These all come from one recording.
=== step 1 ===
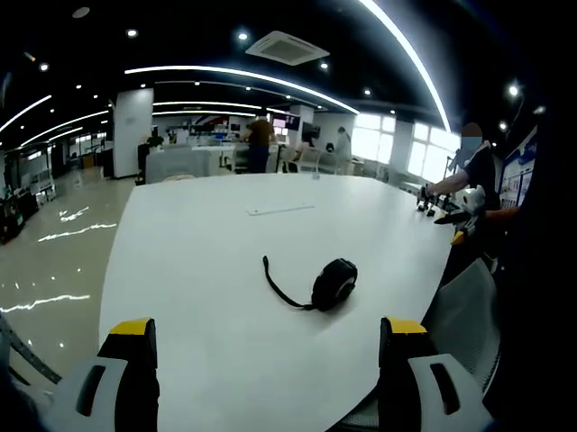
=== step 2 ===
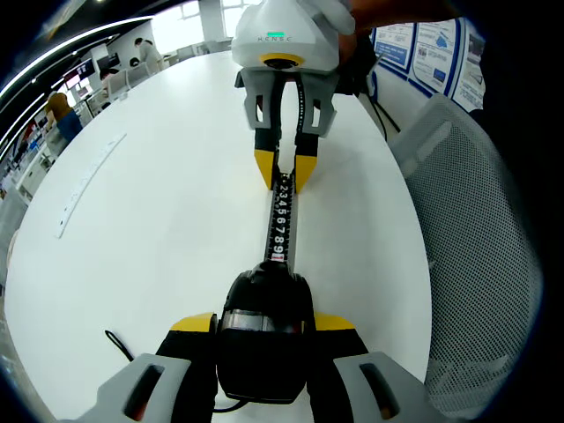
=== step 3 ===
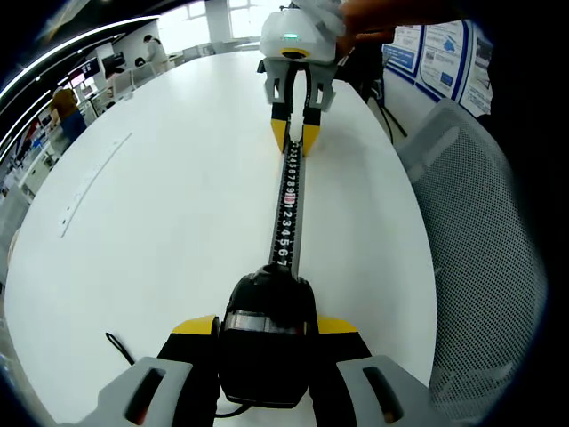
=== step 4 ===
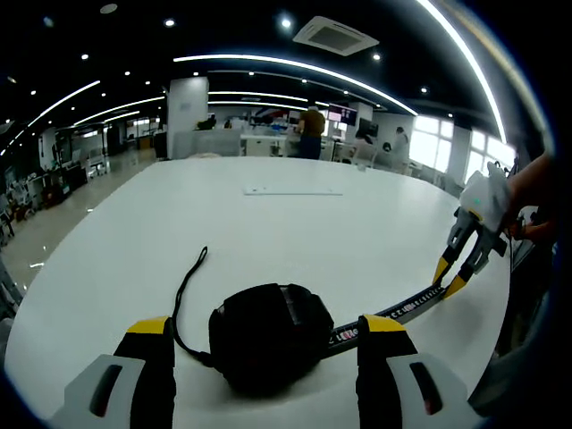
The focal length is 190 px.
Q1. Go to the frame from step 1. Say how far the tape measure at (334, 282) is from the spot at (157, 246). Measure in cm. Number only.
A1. 42

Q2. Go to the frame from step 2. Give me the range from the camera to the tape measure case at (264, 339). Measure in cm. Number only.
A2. 7

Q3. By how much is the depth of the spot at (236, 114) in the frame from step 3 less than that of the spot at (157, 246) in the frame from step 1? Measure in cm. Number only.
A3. 10

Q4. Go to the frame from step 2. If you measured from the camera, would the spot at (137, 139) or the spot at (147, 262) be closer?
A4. spot at (147, 262)

